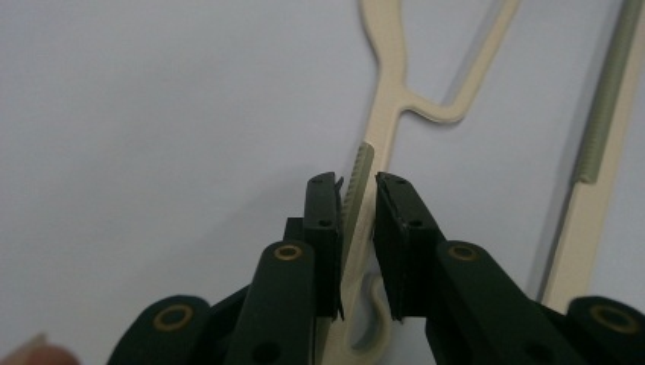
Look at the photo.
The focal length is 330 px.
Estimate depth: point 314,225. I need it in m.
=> 0.075 metres
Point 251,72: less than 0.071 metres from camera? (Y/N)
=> N
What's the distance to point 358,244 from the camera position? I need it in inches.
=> 3.8 inches
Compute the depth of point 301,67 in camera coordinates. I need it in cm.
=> 13.4 centimetres
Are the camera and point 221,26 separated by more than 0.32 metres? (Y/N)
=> N
